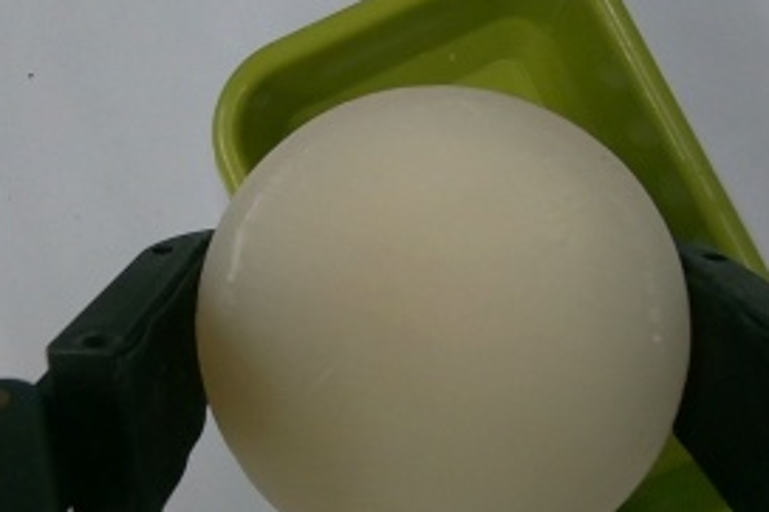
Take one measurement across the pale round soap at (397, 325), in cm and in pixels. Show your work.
Physical size ~ 6.3 cm
Edges: (199, 325), (688, 325)
Size in the image = 688 - 199 = 489 px
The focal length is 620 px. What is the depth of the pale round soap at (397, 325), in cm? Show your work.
Depth = focal length * physical size / size in the image = 620 * 6.3 / 489 = 8.0 cm
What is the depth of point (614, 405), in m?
0.07
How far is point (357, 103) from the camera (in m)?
0.08
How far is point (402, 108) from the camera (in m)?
0.08
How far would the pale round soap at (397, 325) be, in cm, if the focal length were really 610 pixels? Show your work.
Depth = focal length * physical size / size in the image = 610 * 6.3 / 489 = 7.9 cm
